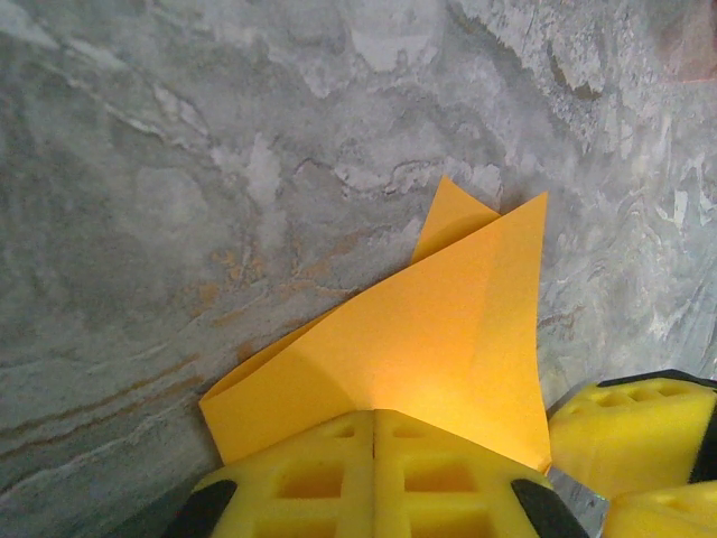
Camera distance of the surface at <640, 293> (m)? 0.222 m, roughly.
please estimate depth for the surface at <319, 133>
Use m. It's about 0.070 m away.
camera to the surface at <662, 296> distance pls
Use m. Somewhere near 0.257 m.
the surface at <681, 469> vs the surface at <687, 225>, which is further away the surface at <687, 225>
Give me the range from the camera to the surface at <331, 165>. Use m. Looks like 0.073 m.
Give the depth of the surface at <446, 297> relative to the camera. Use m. 0.100 m.
